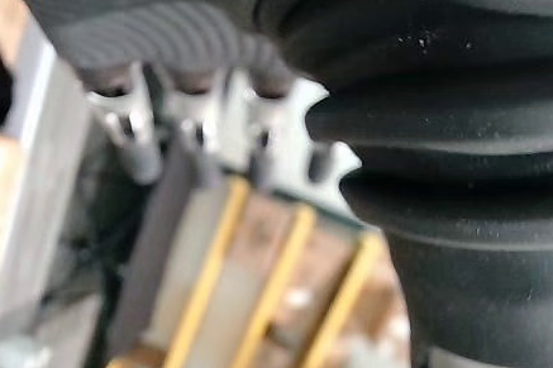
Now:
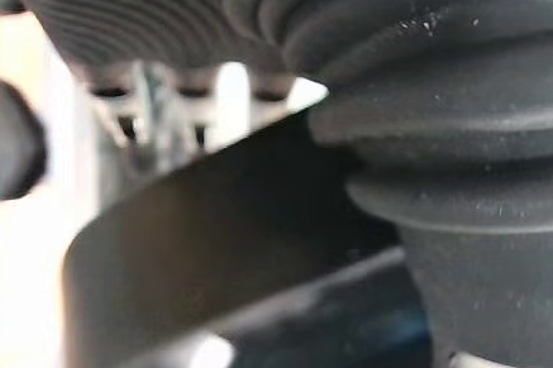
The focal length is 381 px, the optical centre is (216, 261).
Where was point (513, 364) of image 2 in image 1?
on the gripper
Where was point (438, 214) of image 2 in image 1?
on the gripper
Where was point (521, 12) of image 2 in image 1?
on the gripper
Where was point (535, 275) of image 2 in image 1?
on the gripper
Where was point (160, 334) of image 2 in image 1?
moved
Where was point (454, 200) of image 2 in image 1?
on the gripper
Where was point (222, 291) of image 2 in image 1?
moved
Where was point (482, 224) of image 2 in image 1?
on the gripper
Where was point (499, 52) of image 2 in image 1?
on the gripper
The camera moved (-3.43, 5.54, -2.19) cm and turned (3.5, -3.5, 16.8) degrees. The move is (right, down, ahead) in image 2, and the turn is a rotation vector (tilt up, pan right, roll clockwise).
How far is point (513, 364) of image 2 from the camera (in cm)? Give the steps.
Same point in image 1: it moves with the camera, so can't triangulate
Depth by eye: about 7.0 cm
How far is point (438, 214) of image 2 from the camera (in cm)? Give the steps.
Same point in image 1: it moves with the camera, so can't triangulate
Depth by eye: about 6.0 cm
